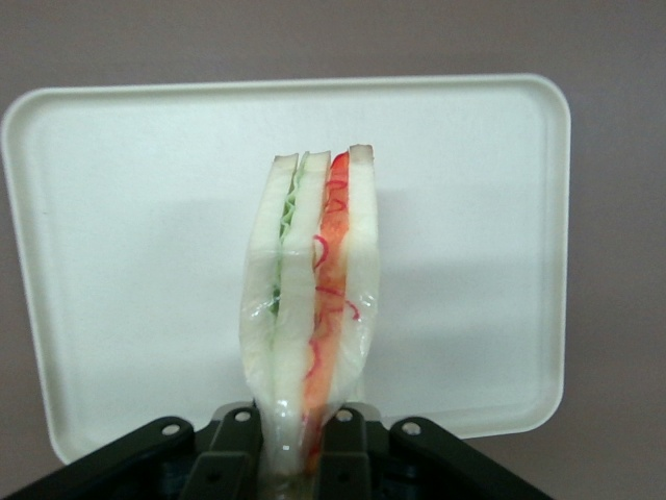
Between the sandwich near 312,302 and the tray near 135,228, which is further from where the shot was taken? the tray
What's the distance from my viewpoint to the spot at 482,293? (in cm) roughly 30.6 cm
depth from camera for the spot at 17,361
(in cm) roughly 28.4 cm
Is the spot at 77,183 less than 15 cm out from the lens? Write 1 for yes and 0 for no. 0
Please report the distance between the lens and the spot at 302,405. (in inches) roughly 4.5 in
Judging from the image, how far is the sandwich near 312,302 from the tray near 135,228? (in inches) roughly 8.0 in
